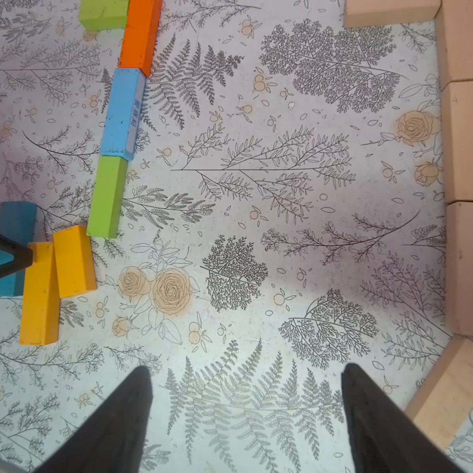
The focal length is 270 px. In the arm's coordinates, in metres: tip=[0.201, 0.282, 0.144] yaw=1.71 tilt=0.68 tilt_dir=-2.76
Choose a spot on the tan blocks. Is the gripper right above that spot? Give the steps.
Tan blocks: pixel (469, 138)
Spot straight below the gripper: (276, 329)
Error right in the picture ≈ 0.150 m
Error up in the picture ≈ 0.136 m
Picture right, in the arm's axes = (cos(yaw), sin(yaw)) = (cos(1.71), sin(1.71)) = (-0.139, 0.990)
Picture up, in the arm's axes = (-sin(yaw), cos(yaw)) = (-0.990, -0.139)
Move = error right × picture right + error up × picture up = 0.150 × (-0.139, 0.990) + 0.136 × (-0.990, -0.139) = (-0.155, 0.130) m
Goal = tip + move = (0.201, 0.282) + (-0.155, 0.130) = (0.046, 0.412) m
Distance to move = √((-0.155)² + 0.130²) = 0.202 m
Lined up (within 0.02 m)? 0.202 ≥ 0.02, so no
